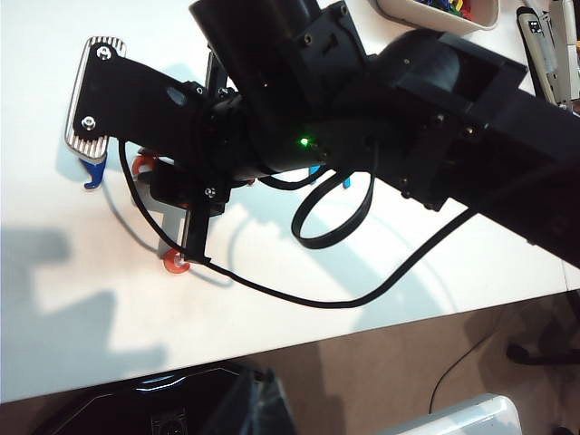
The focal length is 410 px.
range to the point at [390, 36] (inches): 20.7
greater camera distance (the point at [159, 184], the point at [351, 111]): point at [159, 184]
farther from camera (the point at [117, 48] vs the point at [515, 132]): point at [117, 48]
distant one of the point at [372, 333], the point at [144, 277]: point at [372, 333]
